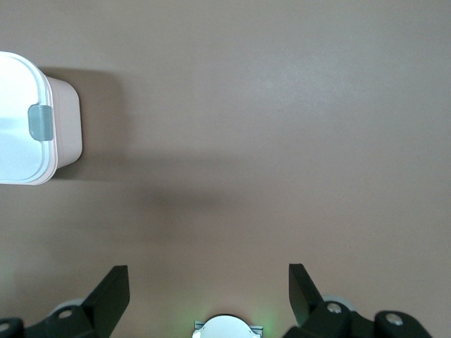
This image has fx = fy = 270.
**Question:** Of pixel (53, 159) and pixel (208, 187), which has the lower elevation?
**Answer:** Pixel (208, 187) is lower.

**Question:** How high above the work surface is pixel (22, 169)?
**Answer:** It's 16.1 cm up.

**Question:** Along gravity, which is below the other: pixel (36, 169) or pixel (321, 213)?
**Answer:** It's pixel (321, 213).

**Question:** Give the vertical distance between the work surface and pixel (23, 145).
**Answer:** It's 16.2 cm up.

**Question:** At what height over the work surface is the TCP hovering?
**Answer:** I'd estimate 48.7 cm.

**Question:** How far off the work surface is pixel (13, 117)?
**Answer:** It's 16.3 cm up.

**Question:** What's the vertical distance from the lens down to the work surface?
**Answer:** It's 63.4 cm up.

